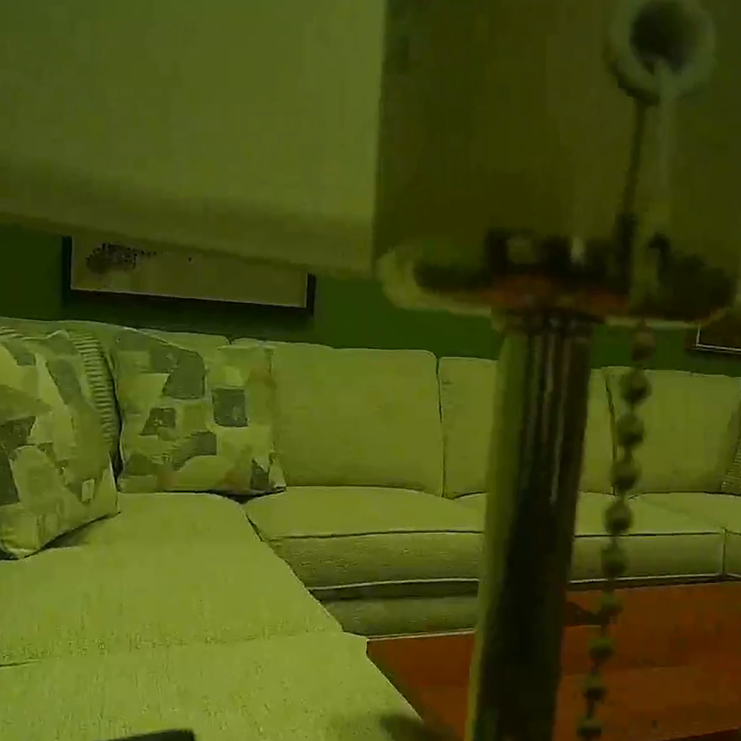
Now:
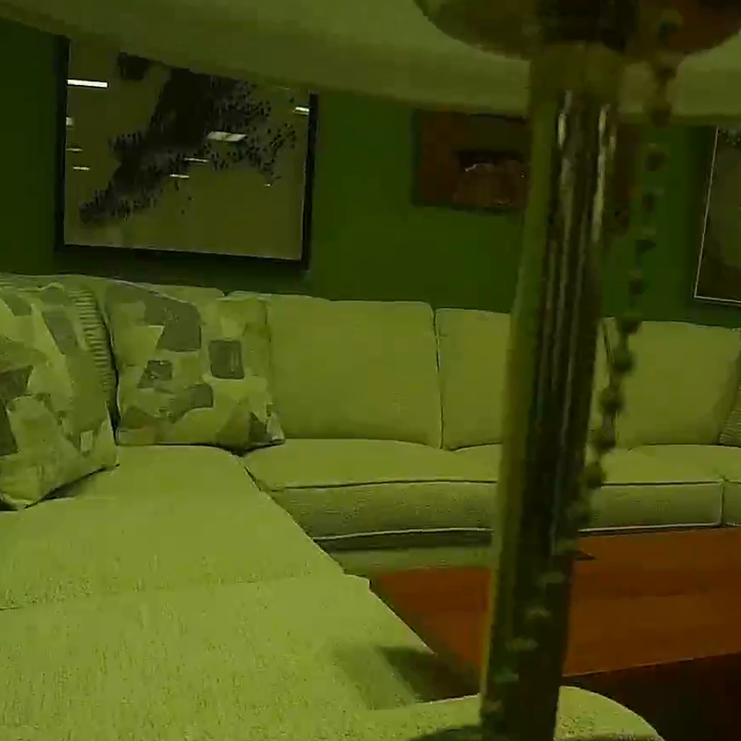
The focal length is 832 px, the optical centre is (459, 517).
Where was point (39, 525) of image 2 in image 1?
[39, 576]
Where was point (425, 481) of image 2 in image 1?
[426, 531]
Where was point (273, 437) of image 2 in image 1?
[275, 485]
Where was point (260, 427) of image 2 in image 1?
[262, 474]
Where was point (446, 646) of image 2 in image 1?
[443, 720]
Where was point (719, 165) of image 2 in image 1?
hidden
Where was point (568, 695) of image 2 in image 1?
out of view
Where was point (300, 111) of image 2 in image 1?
hidden
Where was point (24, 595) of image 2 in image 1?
[21, 652]
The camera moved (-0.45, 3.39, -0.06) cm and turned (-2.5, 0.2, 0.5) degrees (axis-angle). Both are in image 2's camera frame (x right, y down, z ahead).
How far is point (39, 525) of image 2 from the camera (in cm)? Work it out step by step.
Match in image 1: (39, 576)
Lens distortion: too large to triangulate
Depth by eye ~ 139.2 cm
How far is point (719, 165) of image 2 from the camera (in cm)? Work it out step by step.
Match in image 1: hidden, so can't triangulate
Depth by eye ~ 323.2 cm
